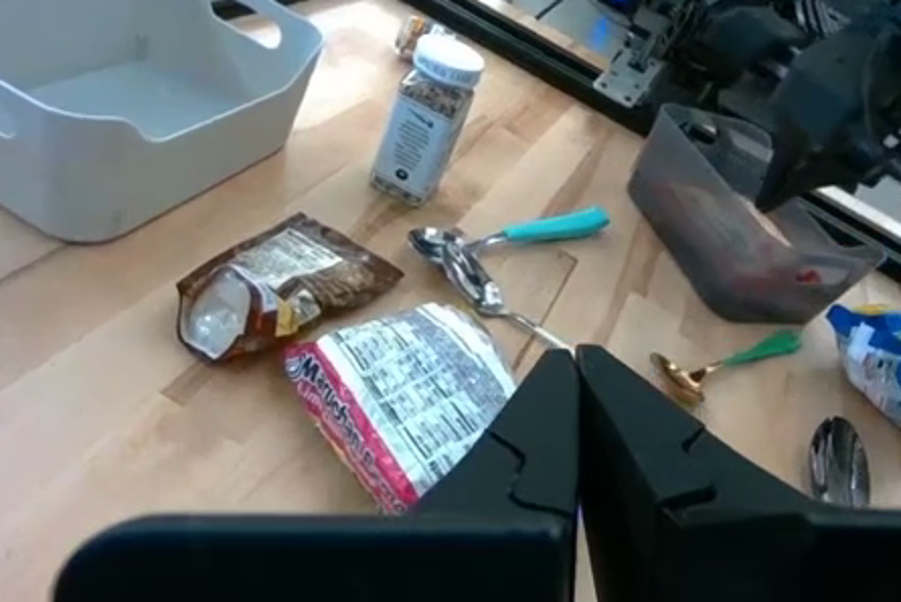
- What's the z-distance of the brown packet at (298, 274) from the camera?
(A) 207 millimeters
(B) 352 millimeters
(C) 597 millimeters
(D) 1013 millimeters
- (B) 352 millimeters
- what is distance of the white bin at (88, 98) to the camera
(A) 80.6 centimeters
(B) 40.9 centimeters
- (B) 40.9 centimeters
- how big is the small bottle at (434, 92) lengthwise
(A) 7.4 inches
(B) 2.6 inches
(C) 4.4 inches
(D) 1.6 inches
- (C) 4.4 inches
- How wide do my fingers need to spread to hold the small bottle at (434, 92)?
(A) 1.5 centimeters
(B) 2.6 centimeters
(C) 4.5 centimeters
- (C) 4.5 centimeters
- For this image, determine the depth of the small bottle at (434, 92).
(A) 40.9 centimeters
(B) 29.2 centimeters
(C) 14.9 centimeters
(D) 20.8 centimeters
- (A) 40.9 centimeters
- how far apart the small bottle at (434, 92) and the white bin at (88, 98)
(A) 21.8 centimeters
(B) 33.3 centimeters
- (A) 21.8 centimeters
